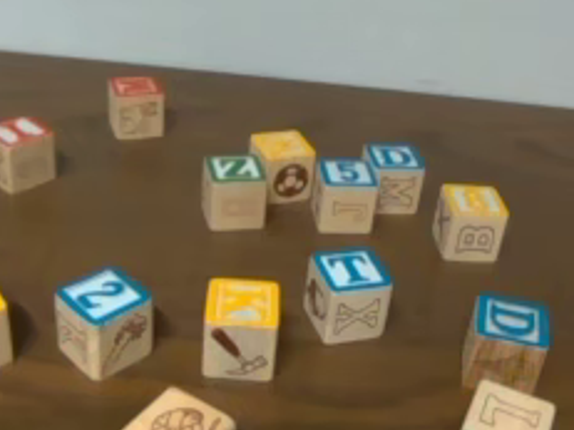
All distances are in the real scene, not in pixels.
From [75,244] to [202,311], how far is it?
0.083 meters

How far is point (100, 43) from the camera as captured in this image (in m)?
0.594

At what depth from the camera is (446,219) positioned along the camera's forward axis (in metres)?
0.424

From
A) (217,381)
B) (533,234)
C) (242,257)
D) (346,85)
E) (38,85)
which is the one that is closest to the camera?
(217,381)

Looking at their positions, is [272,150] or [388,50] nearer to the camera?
[272,150]

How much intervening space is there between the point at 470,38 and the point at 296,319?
0.997 ft

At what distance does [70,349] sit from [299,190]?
0.558 feet

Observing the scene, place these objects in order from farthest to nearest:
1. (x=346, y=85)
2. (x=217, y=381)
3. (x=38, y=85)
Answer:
(x=346, y=85)
(x=38, y=85)
(x=217, y=381)

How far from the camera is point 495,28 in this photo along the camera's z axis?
57.8cm

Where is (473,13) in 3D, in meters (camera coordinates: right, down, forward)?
(0.133, -0.144, 0.572)

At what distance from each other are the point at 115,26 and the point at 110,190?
0.597 ft

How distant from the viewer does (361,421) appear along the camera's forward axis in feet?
1.057

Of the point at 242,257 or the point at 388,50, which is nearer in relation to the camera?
the point at 242,257

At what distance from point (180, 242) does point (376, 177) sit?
0.359ft

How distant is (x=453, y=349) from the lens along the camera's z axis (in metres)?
0.362

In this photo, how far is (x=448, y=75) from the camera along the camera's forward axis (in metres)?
0.599

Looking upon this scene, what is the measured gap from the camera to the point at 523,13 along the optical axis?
1.874ft

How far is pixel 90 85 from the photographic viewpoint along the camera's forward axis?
56.9 cm

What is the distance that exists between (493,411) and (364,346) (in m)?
0.081

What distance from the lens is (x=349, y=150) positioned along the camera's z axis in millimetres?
517

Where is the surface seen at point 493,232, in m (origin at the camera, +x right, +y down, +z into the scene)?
(0.107, 0.009, 0.417)

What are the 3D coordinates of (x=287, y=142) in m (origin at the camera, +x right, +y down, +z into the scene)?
(0.000, -0.041, 0.457)
